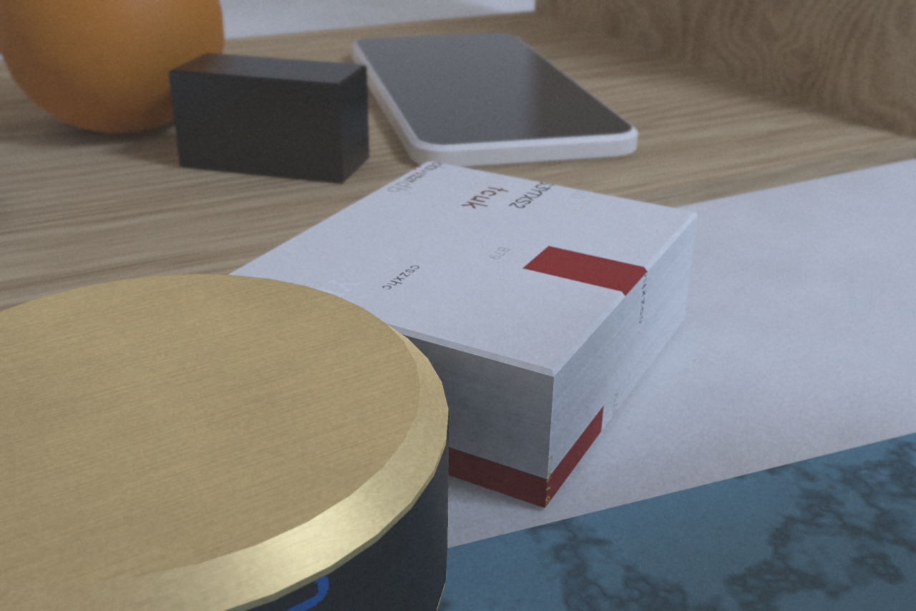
extra camera distance the phone at [487, 102] compared to the box at [508, 305] (millimetres) ... 167
the block at [271, 116] distance to camera (millimetres) ... 293
the spot at [458, 52] z-depth (millimetres) ... 415
the spot at [207, 244] depth (millimetres) ... 257
the spot at [680, 257] camera distance (millimetres) ... 219
which nearer the spot at [148, 25] or the spot at [605, 259] ... spot at [605, 259]
